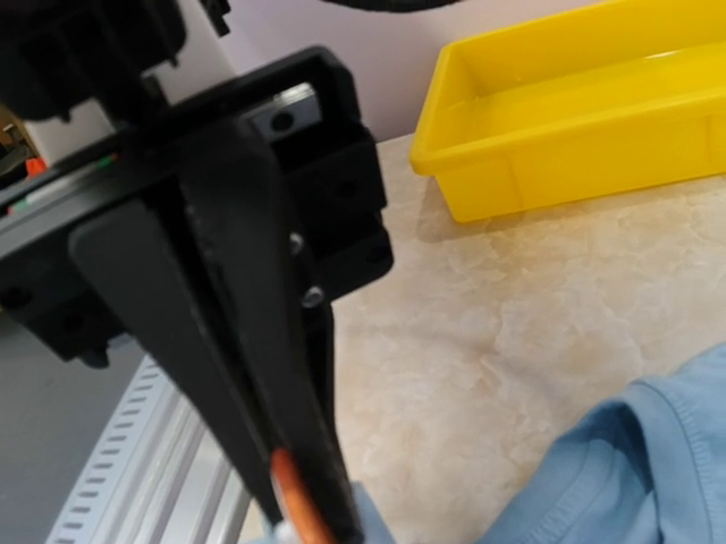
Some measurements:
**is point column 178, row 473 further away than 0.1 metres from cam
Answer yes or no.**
yes

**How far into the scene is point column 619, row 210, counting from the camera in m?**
0.34

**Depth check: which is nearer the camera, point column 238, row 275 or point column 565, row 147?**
point column 238, row 275

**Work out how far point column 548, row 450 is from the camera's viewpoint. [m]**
0.22

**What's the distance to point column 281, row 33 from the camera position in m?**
0.56

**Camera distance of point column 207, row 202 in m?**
0.11

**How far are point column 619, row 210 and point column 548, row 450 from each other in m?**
0.19

